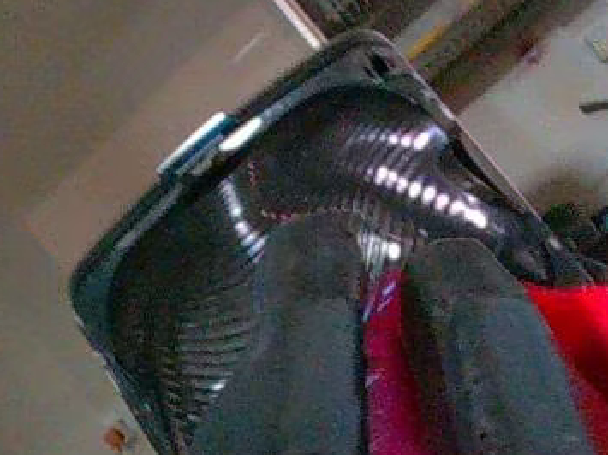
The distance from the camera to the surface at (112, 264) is 34.8 inches.
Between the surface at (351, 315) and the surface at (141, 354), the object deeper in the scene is the surface at (141, 354).
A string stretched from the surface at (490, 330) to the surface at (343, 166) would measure 27.5 inches.
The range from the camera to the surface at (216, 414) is 2.5 inches.
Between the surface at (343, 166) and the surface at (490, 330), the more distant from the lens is the surface at (343, 166).
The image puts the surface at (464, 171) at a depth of 28.4 inches.
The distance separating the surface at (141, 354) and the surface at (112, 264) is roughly 4.7 inches.
